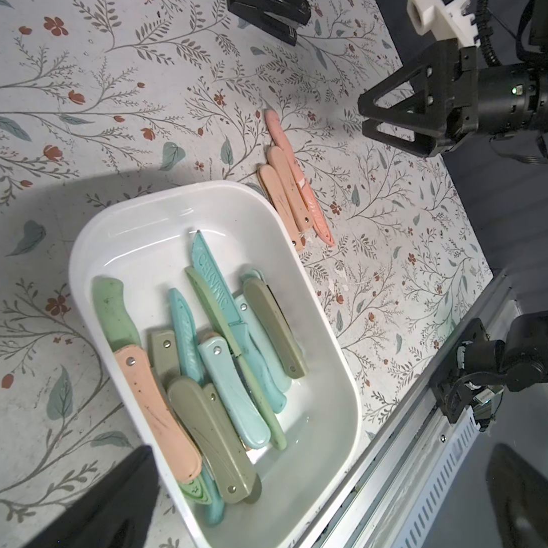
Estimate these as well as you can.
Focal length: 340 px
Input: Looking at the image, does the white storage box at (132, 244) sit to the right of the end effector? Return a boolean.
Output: False
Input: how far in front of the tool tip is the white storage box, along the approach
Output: The approach depth from the fingertips to the white storage box is about 18.7 centimetres.
